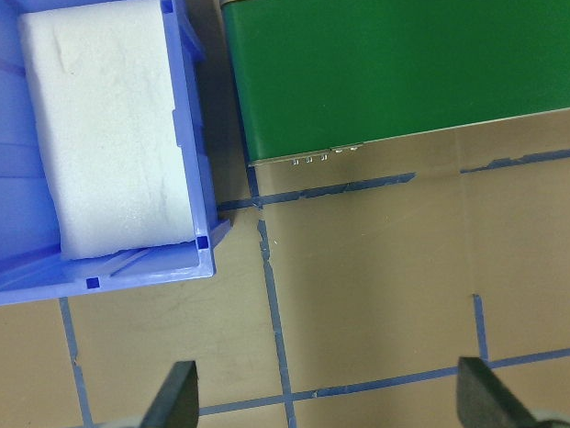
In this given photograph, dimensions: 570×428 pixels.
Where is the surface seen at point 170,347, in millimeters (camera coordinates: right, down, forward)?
(-136, 159, 506)

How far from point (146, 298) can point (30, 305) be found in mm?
135

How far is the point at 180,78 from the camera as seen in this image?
1.145 ft

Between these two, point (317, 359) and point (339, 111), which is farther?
point (317, 359)

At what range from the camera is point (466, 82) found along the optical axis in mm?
413

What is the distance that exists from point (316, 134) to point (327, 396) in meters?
0.314

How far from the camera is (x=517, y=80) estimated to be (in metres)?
0.413

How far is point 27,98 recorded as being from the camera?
450mm

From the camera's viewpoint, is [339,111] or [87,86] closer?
[339,111]

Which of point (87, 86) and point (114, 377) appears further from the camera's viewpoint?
point (114, 377)

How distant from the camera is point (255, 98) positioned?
1.360ft

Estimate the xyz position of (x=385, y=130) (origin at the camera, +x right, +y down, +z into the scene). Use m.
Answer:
(0.099, -0.082, 0.416)

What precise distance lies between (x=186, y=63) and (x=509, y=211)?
1.289 ft

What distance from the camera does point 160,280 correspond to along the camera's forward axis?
1.177 ft

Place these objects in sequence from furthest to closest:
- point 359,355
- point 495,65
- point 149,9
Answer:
point 359,355, point 149,9, point 495,65

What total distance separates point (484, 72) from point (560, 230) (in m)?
0.223

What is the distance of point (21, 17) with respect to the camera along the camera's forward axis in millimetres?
444

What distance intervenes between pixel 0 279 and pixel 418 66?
17.09 inches

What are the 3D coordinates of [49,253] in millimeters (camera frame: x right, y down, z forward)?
(-249, 41, 452)

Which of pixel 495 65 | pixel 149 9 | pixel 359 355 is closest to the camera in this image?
pixel 495 65

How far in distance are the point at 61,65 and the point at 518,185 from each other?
1.714 ft

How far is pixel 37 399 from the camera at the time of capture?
0.511m

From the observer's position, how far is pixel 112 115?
0.453 metres
